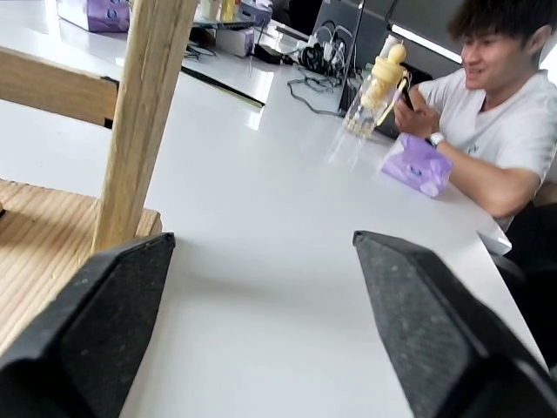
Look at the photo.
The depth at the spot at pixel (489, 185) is 555 mm.
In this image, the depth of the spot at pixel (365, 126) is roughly 617 mm.
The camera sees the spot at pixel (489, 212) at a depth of 571 mm.
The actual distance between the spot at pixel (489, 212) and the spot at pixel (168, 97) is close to 683 mm.
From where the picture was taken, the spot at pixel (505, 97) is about 656 mm away.
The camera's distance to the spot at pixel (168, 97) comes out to 120 mm.
